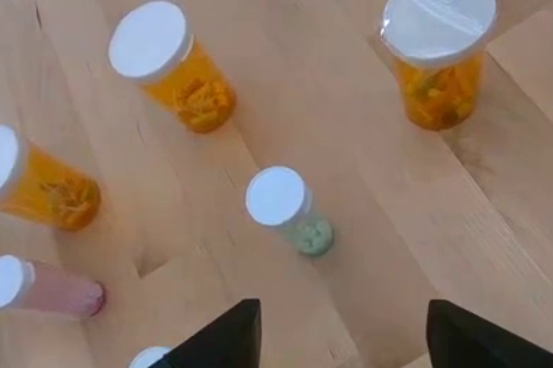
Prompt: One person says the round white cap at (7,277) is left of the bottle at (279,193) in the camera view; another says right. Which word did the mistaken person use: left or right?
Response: Right.

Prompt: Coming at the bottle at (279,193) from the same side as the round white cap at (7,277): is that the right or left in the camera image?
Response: Left.

